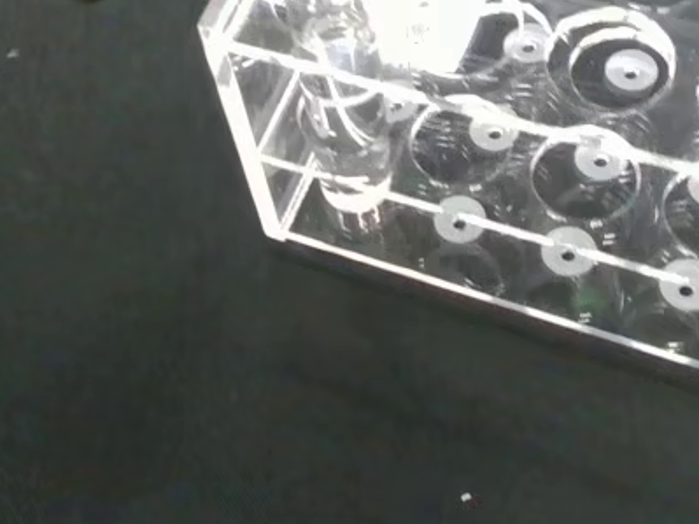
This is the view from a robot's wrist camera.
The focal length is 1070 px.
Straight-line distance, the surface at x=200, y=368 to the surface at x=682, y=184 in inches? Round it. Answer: 4 inches.
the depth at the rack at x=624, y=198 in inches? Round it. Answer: 9 inches.
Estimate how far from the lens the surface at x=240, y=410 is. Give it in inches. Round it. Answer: 9 inches.
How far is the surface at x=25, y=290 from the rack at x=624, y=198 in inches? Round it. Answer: 5 inches.
